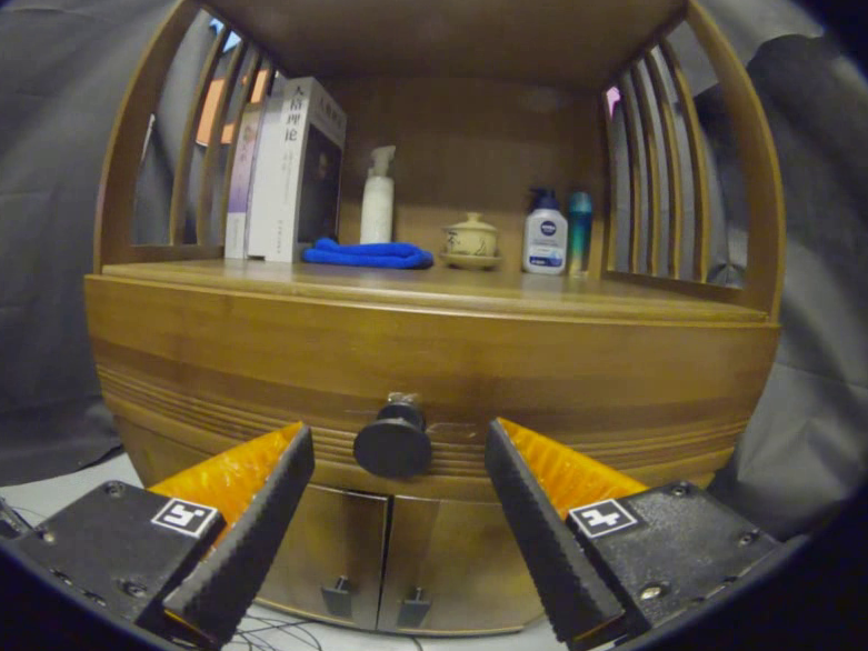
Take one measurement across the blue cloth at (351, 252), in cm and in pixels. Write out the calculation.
True span ≈ 14.7 cm
Opposite edges: (306, 250), (432, 257)
Span in pixels = √((432 − 306)² + (257 − 250)²) = 126 px
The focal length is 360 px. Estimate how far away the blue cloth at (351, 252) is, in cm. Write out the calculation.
Distance = focal length × true span ÷ span in pixels = 360 × 14.7 ÷ 126 = 42.0 cm
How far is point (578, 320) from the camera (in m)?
0.165
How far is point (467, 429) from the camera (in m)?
0.176
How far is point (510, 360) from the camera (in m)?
0.170
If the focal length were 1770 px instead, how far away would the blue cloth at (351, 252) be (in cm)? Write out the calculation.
Distance = focal length × true span ÷ span in pixels = 1770 × 14.7 ÷ 126 = 206.5 cm
